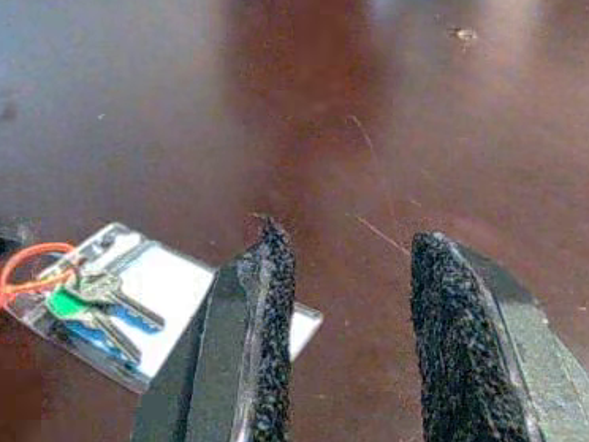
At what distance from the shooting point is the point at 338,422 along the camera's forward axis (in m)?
0.19

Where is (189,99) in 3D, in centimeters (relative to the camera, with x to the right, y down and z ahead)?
(-6.2, -7.3, 37.9)

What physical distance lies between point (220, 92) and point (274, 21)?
4.53 inches

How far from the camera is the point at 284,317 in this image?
0.09 m

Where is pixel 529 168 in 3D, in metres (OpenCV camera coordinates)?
(0.115, -0.026, 0.311)

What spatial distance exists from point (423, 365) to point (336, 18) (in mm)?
409

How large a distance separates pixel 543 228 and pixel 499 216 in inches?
0.74

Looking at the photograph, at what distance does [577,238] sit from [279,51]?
24.0 centimetres

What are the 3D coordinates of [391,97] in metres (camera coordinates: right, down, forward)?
(0.058, -0.073, 0.376)

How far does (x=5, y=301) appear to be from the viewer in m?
0.24

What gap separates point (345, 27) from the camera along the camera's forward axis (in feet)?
1.50

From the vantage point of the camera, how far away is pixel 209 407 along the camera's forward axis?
71 millimetres

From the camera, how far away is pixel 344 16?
18.64 inches

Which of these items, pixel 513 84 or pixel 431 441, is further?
pixel 513 84

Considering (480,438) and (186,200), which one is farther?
(186,200)

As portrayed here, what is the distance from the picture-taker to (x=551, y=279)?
0.24 metres

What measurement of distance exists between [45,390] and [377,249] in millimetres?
132

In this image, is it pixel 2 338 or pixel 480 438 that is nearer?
pixel 480 438

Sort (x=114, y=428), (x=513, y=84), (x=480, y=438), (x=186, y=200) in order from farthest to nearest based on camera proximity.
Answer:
(x=513, y=84)
(x=186, y=200)
(x=114, y=428)
(x=480, y=438)

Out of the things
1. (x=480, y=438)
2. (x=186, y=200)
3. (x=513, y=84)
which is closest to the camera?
(x=480, y=438)

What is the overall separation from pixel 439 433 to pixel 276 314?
0.03m

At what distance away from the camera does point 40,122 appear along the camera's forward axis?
1.175 feet

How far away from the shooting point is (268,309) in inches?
3.35
